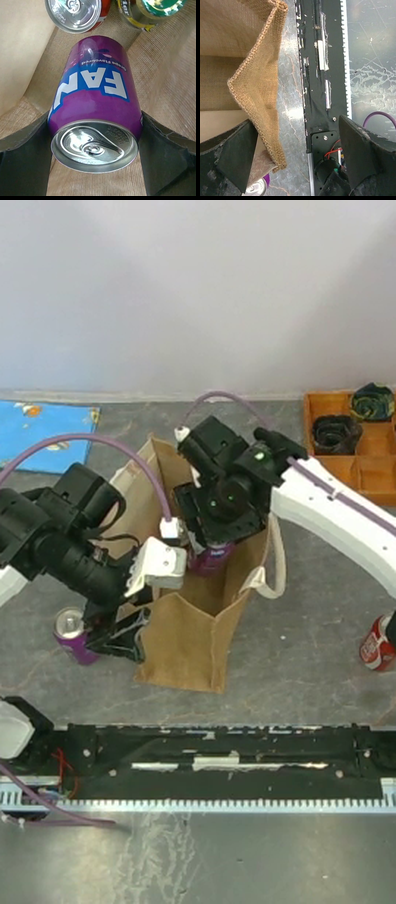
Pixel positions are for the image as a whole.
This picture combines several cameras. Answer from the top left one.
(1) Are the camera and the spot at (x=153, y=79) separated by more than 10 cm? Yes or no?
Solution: Yes
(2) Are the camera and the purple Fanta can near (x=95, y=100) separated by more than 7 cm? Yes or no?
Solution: Yes
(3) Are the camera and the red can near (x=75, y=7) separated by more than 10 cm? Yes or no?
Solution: Yes
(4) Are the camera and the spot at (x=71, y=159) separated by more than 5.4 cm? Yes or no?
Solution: Yes
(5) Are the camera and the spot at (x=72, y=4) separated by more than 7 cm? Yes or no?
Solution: Yes
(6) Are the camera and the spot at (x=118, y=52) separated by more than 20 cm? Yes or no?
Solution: No
